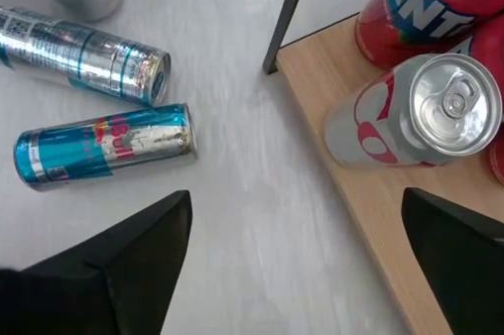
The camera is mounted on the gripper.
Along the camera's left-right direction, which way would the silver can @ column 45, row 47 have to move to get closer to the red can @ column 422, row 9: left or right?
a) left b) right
b
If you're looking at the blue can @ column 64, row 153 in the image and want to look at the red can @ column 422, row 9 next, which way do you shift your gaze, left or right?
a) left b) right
b
